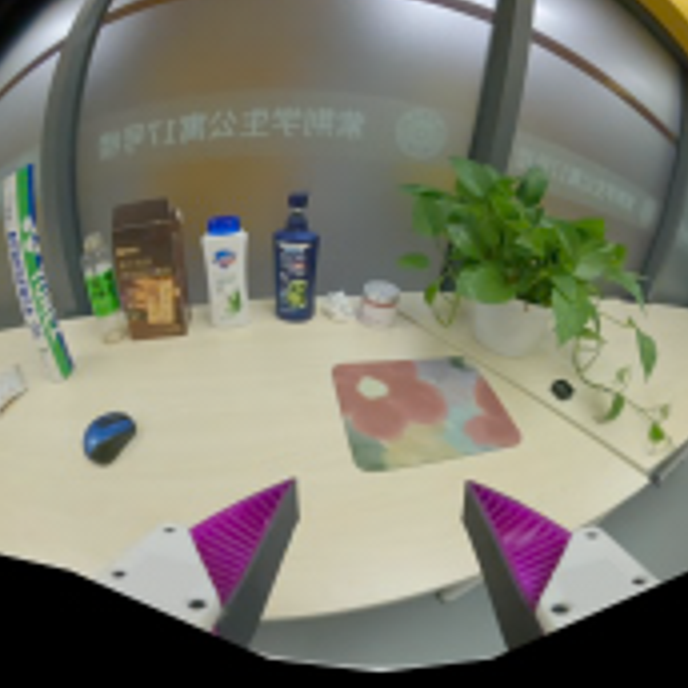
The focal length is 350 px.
Find the distance between the dark bottle located at (x=298, y=262) and the camera. Report lengths in mm. Roughly is fine. Spell it out.
five hundred ninety-one millimetres
I need to know: is the table located at (x=254, y=450) nearer the camera than the spot at pixel (x=338, y=150) is? (yes/no)
yes
Which is closer: the dark blue mouse located at (x=110, y=434), the white bottle located at (x=226, y=270)?
the dark blue mouse
The small carton located at (x=154, y=294) is how far from the camera? Report lengths in mm. Roughly is fine. Spell it out.
five hundred forty-two millimetres
